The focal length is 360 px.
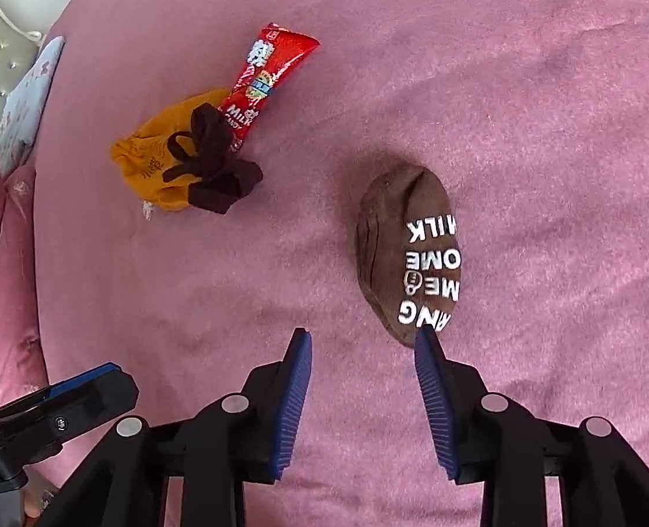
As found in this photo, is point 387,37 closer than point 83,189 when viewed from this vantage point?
Yes

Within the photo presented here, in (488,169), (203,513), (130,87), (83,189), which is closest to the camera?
(203,513)

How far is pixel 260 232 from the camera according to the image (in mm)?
259

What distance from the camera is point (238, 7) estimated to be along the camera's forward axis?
30.2cm

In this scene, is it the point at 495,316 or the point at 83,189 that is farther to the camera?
the point at 83,189

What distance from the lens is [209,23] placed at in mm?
328

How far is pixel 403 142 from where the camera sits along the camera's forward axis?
203mm

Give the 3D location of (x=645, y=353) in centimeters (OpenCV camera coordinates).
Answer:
(16.1, 5.0, 12.4)

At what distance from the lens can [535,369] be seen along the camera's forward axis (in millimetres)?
157

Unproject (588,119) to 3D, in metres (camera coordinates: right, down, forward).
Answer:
(0.142, -0.078, 0.145)

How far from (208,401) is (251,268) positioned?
0.13m

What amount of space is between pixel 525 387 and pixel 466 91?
0.17 metres

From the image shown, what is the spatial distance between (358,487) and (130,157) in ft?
1.14

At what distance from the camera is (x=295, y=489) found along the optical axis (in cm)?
22.9

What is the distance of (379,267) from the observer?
0.18 m

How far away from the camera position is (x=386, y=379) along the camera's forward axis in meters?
0.20

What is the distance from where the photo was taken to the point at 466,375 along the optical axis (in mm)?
90

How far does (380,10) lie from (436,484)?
0.32 meters

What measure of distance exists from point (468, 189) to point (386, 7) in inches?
6.10

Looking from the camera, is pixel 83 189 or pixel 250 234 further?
pixel 83 189

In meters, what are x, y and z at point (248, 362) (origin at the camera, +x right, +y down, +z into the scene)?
(-0.058, 0.074, 0.260)

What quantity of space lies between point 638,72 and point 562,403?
7.68 inches

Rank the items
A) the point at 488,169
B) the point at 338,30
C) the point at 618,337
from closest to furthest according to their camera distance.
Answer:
1. the point at 618,337
2. the point at 488,169
3. the point at 338,30
